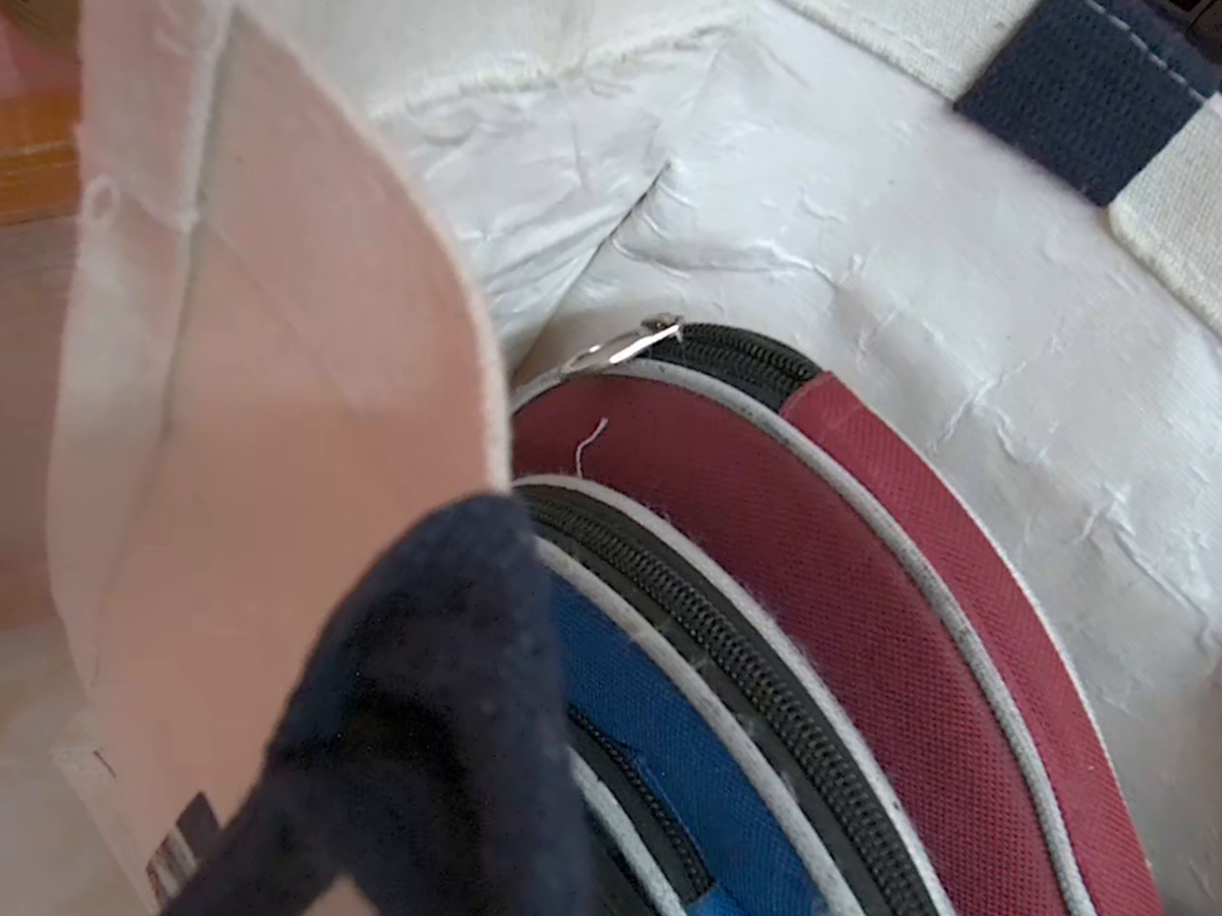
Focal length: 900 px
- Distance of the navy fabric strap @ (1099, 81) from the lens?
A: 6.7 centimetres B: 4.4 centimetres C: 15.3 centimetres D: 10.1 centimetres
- C
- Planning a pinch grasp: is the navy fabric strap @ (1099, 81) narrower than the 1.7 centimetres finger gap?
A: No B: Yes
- A
